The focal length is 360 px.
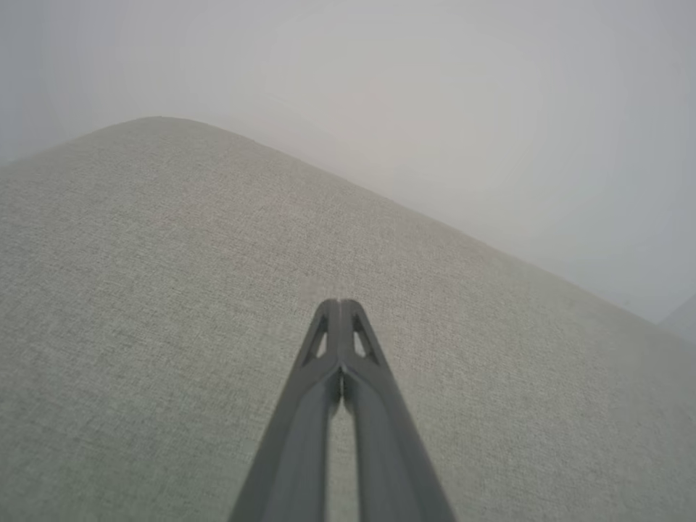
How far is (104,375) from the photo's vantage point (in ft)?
0.57

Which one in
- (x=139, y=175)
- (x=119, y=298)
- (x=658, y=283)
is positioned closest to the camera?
(x=119, y=298)

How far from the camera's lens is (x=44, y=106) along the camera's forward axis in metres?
0.54

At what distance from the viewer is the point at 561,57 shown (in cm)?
47.1

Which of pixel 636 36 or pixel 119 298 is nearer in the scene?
pixel 119 298

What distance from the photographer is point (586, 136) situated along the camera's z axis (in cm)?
53.1

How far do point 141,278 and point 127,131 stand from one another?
9.03 inches

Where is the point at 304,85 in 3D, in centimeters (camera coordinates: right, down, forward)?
(-6.5, -26.2, 51.1)

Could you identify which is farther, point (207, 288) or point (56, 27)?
point (56, 27)

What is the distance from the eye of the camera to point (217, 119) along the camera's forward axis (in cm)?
54.5

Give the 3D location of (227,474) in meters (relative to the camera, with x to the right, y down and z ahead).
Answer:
(-0.056, 0.100, 0.164)

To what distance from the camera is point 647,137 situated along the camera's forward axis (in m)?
0.53

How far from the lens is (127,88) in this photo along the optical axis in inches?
20.54

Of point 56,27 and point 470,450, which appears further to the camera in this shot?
point 56,27

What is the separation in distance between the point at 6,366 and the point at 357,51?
505mm

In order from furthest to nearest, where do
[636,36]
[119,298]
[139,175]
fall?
1. [636,36]
2. [139,175]
3. [119,298]

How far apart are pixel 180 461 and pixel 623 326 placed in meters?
0.42

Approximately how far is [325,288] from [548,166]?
19.05 inches

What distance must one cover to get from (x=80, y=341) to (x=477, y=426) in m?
0.23

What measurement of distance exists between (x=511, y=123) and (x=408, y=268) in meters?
0.35

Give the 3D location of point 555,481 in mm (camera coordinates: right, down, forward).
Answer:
(125, 134, 212)

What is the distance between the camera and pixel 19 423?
0.486 ft

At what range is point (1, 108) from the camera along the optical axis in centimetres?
53.6
